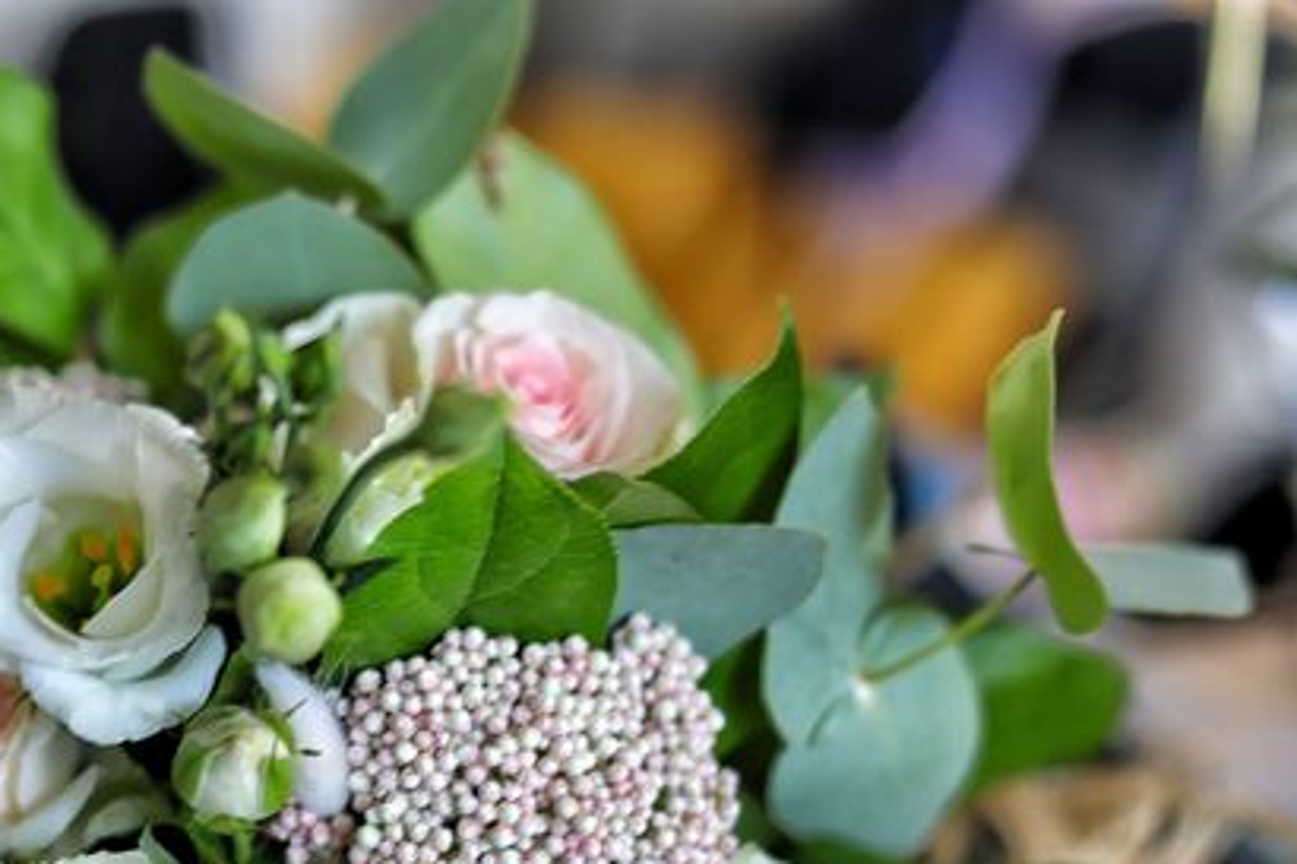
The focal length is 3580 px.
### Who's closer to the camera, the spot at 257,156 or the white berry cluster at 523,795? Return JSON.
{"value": "white berry cluster at 523,795"}

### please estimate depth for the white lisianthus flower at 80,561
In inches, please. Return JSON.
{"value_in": 22.6}

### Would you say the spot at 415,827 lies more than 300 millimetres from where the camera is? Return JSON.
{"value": true}

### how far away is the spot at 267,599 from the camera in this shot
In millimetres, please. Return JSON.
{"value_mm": 540}

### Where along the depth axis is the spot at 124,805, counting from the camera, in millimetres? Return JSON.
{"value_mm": 574}

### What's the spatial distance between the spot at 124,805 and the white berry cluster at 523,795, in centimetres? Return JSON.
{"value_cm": 6.5}

